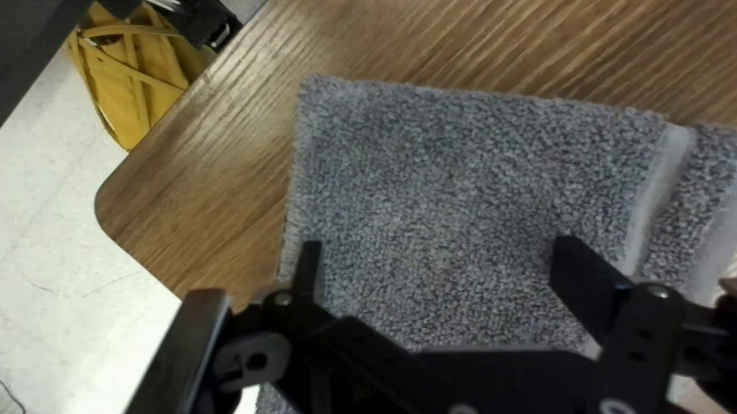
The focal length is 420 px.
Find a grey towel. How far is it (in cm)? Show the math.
Position in the image: (446, 177)
Edges: (288, 205), (644, 240)
Size in the image = √((644 − 288)² + (240 − 205)²) = 358 px
Real size ≈ 13.9 cm
Distance from the camera = focal length × real size / size in the image = 420 × 13.9 / 358 = 16.3 cm
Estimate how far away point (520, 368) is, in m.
0.090
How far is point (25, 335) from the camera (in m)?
1.060
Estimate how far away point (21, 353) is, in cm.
107.5
